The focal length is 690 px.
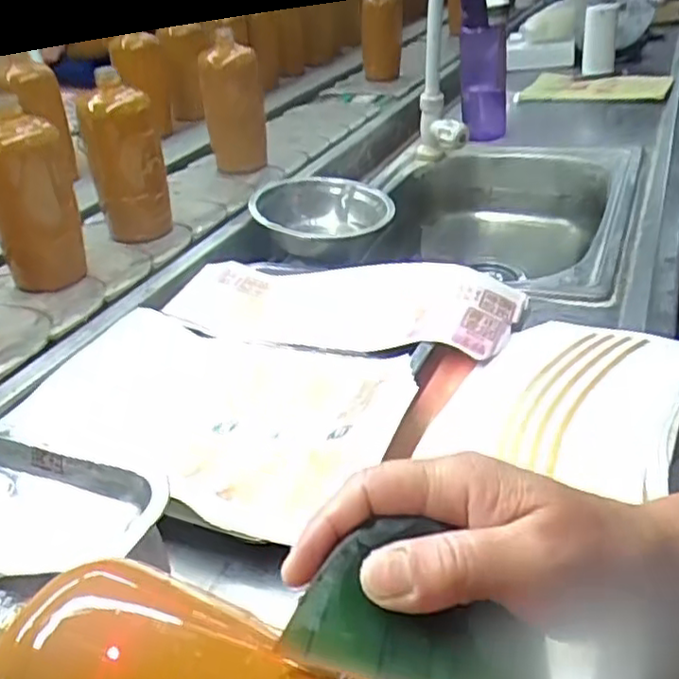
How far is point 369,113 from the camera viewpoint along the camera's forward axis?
1.37 metres

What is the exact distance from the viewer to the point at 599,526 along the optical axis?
0.759 feet

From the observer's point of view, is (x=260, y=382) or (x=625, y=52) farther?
(x=625, y=52)

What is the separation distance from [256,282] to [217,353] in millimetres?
133

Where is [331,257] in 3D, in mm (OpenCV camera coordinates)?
(-9, -94, 798)

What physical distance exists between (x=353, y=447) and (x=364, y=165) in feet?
2.53

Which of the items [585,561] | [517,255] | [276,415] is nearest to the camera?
[585,561]

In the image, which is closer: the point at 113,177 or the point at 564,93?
the point at 113,177

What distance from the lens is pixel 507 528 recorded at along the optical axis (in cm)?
22.7

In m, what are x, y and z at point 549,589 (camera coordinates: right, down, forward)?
(0.067, 0.079, 0.219)

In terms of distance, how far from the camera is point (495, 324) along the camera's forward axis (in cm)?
60.4

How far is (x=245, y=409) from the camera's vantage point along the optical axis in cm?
55.4

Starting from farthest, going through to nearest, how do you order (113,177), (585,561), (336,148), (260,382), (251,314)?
(336,148) > (113,177) > (251,314) > (260,382) > (585,561)

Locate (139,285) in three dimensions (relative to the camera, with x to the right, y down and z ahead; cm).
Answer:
(-21.2, -5.8, 73.3)

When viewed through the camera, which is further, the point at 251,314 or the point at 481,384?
the point at 251,314

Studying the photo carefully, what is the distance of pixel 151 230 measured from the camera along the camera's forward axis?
866 millimetres

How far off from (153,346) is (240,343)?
0.259 feet

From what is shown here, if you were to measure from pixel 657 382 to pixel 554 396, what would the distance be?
11.8 cm

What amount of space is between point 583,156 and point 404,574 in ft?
3.25

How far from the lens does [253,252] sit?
2.678 ft

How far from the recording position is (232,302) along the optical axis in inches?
28.07

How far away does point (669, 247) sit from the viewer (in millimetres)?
731

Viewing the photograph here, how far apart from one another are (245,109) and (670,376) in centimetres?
72.8
